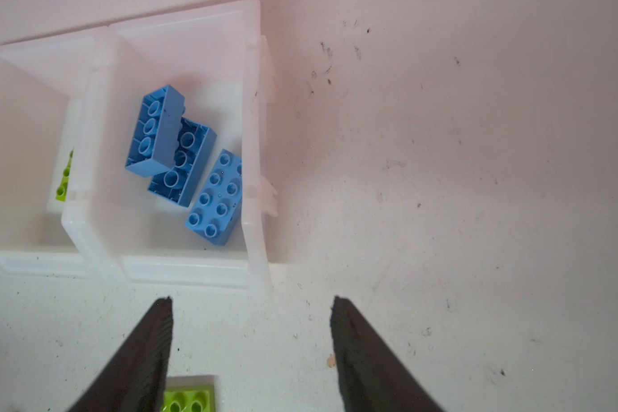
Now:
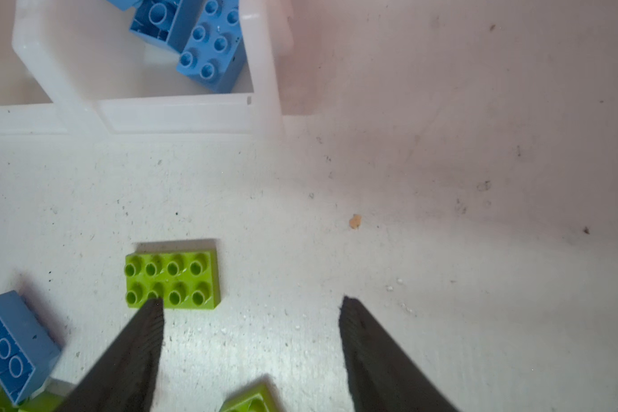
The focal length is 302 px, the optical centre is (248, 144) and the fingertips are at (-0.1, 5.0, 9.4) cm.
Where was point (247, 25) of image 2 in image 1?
[246, 227]
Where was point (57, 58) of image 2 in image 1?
[96, 231]
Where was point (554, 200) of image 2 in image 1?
[477, 346]
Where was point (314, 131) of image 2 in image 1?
[295, 278]
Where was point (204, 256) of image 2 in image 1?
[204, 394]
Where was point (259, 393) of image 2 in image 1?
out of view
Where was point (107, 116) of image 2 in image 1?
[126, 267]
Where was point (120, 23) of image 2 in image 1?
[141, 186]
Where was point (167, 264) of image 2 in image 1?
[170, 403]
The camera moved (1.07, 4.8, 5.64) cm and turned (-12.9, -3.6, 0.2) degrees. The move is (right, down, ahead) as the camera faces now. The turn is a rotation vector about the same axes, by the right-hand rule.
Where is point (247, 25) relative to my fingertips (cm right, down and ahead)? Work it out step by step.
Match in image 1: (246, 227)
Lens distortion: small, but non-square pixels can throw off triangulation
Estimated depth ≈ 11.5 cm
Right of the camera ≈ 0.0 cm
Down from the camera ≈ -4.2 cm
From the fingertips = (right, down, depth) - fingertips = (0.0, -4.2, 11.5) - (-0.1, 5.0, 9.4) = (0.1, -9.2, 2.1) cm
Between the fingers? no
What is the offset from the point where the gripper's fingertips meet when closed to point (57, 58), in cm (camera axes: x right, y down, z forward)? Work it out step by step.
Match in image 1: (96, 231)
Lens distortion: small, but non-square pixels can throw off triangulation
Estimated depth ≈ 15.2 cm
Right of the camera ≈ -9.6 cm
Down from the camera ≈ -4.0 cm
From the fingertips = (right, down, depth) - fingertips = (-9.6, -4.0, 15.2) - (-0.1, 5.0, 9.4) = (-9.5, -9.0, 5.8) cm
Between the fingers? no
